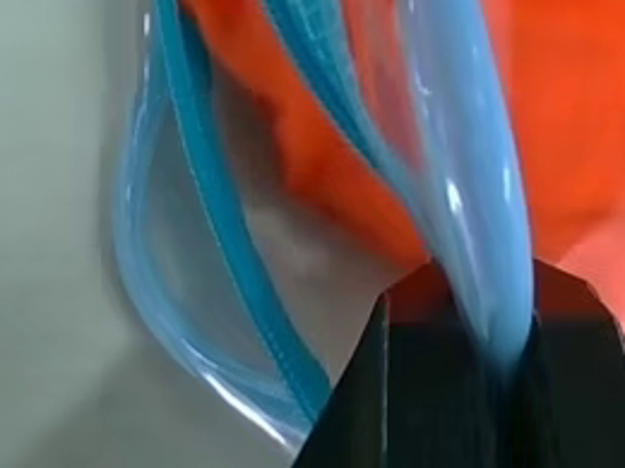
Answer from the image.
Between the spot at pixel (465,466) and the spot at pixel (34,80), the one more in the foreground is the spot at pixel (465,466).
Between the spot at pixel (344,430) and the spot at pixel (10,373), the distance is 5.4 cm.
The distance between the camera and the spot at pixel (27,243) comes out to 11.2 cm.
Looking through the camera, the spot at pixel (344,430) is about 6.6 cm away.
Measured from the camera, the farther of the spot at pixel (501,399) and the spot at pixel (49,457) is the spot at pixel (49,457).
